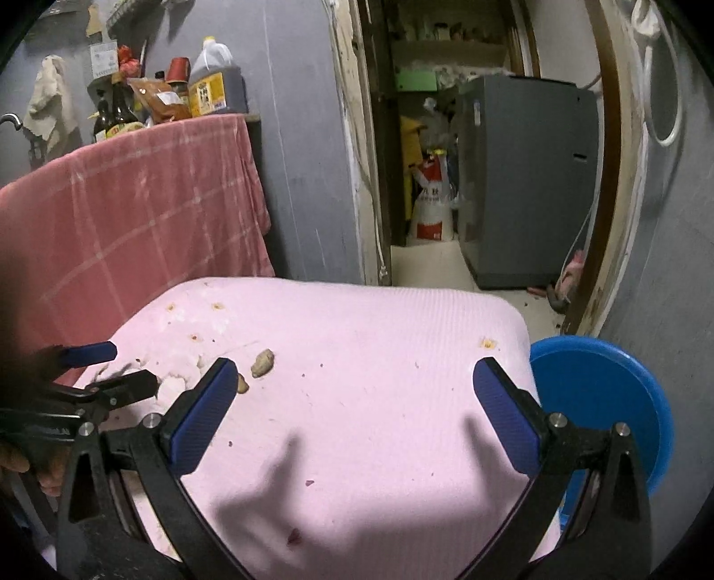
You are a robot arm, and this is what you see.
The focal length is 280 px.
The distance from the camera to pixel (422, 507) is 0.102 m.
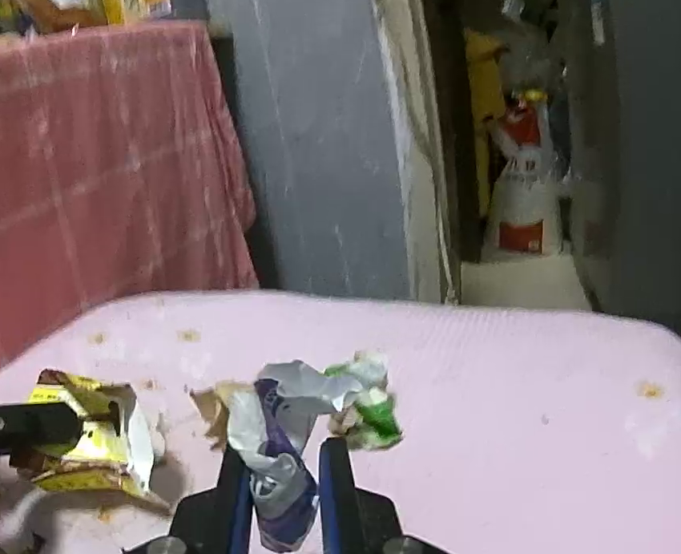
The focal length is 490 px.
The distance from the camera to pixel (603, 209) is 1.023 m.
